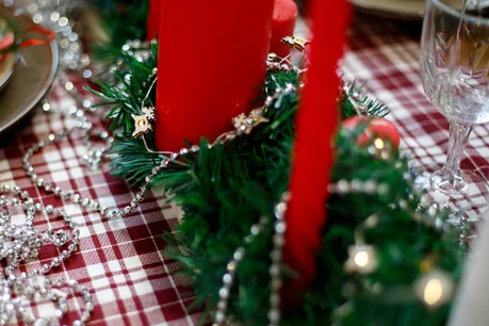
open gripper how much for the glass stem? Use inches. Reply in plain English.
Answer: Looks like 0.4 in.
Quick question, how long is the red bauble ornament at 374,130? Use inches. Reply in plain English.
Answer: Looks like 1.6 in.
Which is the more faraway one, the glass stem or the red bauble ornament at 374,130? Reply in plain English.
Answer: Probably the glass stem.
distance from camera to the red ribbon at 6,45? Use inches. Reply in plain English.
Answer: Roughly 33.2 in.
Please determine how far apart the red bauble ornament at 374,130 and the red ribbon at 6,45 are. Use inches. Reply in plain English.
Answer: Roughly 13.6 in.
